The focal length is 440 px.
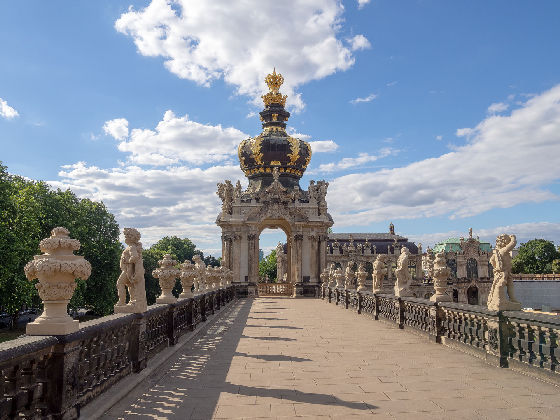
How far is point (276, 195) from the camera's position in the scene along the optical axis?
33312mm

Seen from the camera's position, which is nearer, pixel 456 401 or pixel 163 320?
pixel 456 401

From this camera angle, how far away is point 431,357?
9227 mm

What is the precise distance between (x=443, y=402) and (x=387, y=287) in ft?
199

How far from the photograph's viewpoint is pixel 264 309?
22.4 m

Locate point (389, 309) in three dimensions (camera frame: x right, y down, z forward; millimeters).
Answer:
(3863, 3519, 15414)

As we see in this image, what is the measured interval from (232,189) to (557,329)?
2956cm

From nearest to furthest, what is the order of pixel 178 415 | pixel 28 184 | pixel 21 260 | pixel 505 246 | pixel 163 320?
1. pixel 178 415
2. pixel 505 246
3. pixel 163 320
4. pixel 21 260
5. pixel 28 184

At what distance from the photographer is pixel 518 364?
25.4 ft

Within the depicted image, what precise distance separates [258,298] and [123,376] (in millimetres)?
25546

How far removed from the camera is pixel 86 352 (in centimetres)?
570

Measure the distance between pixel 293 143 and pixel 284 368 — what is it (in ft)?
101

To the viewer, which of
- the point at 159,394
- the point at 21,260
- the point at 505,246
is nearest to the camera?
the point at 159,394

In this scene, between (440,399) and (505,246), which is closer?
(440,399)

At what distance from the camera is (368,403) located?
5.99 meters

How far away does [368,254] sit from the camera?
69.2 meters

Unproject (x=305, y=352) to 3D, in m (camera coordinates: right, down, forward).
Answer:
(0.59, 3.24, 9.92)

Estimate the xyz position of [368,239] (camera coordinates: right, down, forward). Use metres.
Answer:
(14.75, 4.98, 72.88)

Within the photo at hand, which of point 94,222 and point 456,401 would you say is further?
point 94,222

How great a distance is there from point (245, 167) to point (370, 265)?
3833 centimetres

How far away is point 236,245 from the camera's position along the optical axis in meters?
33.3

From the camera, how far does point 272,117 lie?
39.5 m

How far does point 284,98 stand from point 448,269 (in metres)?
31.5
